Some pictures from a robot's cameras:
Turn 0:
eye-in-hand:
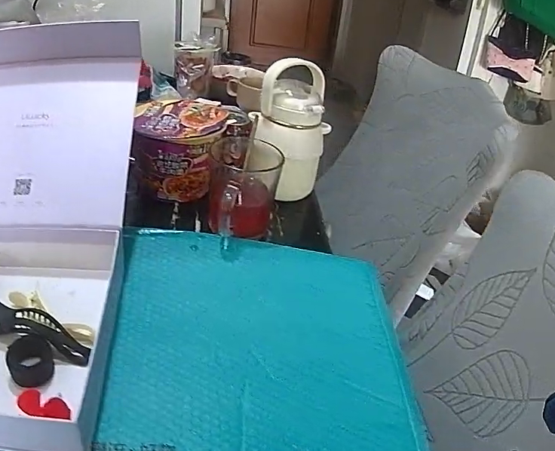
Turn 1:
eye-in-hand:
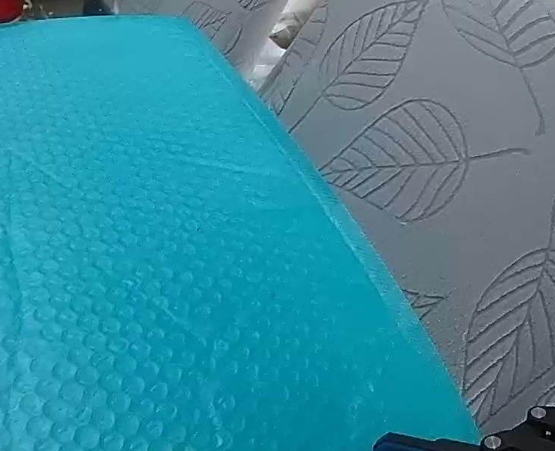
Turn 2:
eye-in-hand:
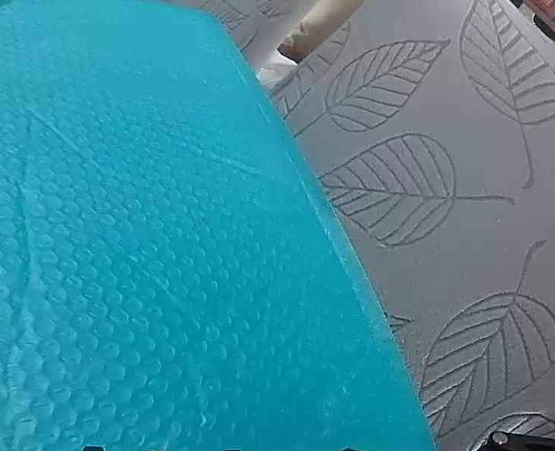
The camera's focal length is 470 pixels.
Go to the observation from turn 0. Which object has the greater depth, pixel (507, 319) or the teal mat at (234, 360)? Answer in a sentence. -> Of pixel (507, 319) and the teal mat at (234, 360), the one farther from the camera is pixel (507, 319).
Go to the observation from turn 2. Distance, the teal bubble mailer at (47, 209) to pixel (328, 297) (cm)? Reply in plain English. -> Straight-line distance, the teal bubble mailer at (47, 209) to pixel (328, 297): 14.4 centimeters.
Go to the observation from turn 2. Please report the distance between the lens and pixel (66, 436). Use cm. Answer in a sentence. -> Pixel (66, 436) lies at roughly 13.4 centimeters from the camera.
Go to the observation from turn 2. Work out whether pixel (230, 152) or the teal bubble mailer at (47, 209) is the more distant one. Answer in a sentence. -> Looking at pixel (230, 152) and the teal bubble mailer at (47, 209), the one further back is pixel (230, 152).
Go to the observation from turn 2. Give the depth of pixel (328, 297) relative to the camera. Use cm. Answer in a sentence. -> Relative to the camera, pixel (328, 297) sits at a depth of 23.8 centimeters.
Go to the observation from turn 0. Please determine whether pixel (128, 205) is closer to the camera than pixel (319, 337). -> no
